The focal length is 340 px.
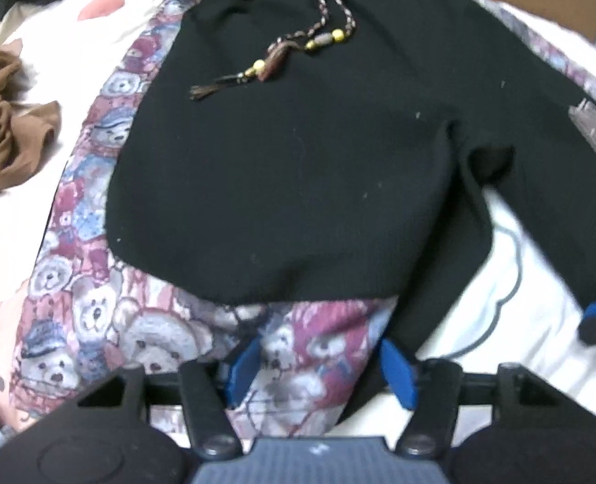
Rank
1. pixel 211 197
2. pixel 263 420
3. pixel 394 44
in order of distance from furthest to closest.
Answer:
pixel 394 44
pixel 211 197
pixel 263 420

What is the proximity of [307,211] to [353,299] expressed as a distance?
5.4cm

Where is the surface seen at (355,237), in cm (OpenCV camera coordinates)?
(2.8, -0.2, 16.6)

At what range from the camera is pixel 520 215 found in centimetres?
17.1

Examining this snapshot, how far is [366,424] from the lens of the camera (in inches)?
5.38

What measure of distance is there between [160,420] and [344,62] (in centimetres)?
26.7

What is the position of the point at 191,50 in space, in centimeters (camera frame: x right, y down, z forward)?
(-9.5, -16.8, 25.4)

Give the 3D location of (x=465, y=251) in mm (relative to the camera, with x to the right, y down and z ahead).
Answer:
(88, 4, 164)

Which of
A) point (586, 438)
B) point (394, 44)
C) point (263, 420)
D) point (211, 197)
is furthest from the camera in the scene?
point (394, 44)

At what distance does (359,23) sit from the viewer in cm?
26.4

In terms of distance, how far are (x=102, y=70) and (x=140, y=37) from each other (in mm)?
58

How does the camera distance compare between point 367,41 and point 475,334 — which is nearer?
point 475,334

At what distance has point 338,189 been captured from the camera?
0.184 meters

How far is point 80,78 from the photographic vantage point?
0.876 feet

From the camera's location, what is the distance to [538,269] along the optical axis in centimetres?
16.0

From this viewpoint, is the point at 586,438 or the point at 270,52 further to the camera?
the point at 270,52

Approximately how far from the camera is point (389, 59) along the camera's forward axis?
0.782ft

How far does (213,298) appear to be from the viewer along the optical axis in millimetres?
157

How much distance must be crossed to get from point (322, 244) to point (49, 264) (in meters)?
0.169

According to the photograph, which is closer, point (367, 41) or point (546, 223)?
point (546, 223)

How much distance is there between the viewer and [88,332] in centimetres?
15.3

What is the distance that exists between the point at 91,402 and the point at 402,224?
15.2 cm

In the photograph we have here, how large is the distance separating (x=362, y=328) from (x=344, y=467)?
0.322 ft
